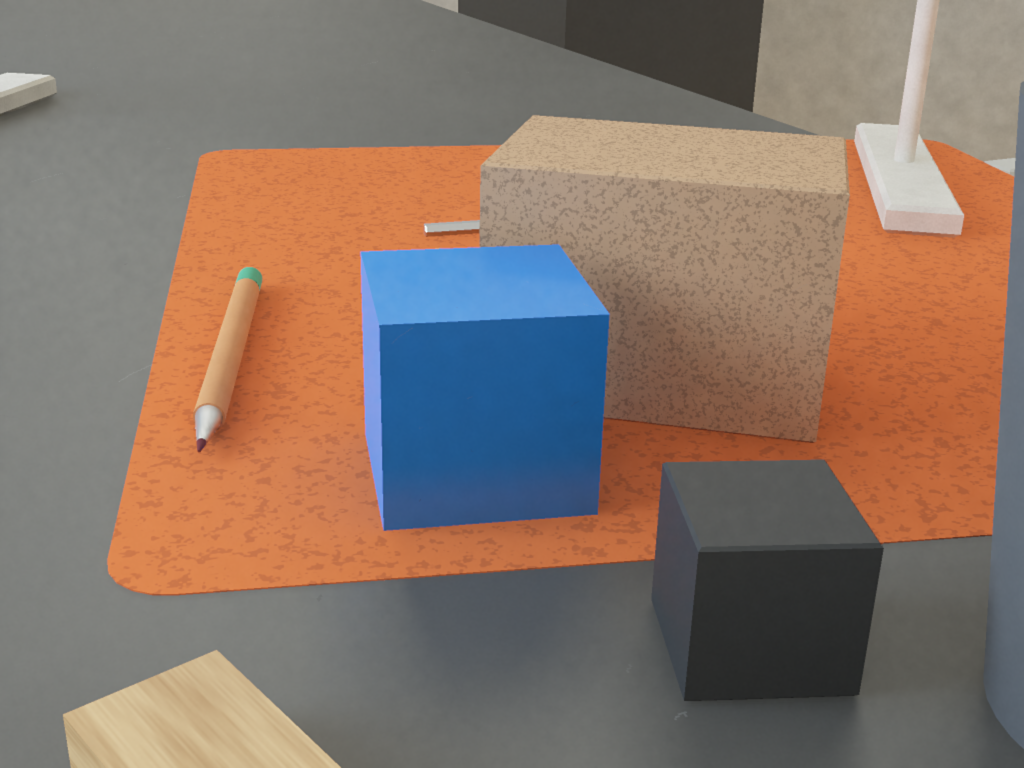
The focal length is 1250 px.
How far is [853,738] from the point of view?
0.730 feet

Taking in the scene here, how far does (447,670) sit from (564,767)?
0.111ft

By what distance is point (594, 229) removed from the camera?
319 millimetres

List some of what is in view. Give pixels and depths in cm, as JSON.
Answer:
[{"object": "cube", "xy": [763, 580], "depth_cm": 22.1}, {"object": "pen", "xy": [226, 357], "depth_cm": 35.2}]

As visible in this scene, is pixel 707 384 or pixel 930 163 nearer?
pixel 707 384

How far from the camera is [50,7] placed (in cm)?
104.8

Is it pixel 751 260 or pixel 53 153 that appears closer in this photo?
pixel 751 260

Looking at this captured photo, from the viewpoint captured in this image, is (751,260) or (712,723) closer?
(712,723)

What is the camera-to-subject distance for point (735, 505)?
231mm

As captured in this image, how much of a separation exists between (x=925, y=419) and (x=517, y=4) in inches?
89.88

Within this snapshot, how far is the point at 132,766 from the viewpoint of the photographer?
0.190m

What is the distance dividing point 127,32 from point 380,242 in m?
0.556

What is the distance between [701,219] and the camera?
31.2 cm

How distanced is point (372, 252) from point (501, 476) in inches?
2.62

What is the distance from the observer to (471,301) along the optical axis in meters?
0.277

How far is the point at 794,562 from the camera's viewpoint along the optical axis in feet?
0.720

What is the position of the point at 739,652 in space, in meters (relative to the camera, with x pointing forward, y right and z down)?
(0.227, 0.041, 0.049)

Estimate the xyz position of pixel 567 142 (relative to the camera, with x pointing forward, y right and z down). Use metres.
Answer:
(0.341, 0.015, -0.066)
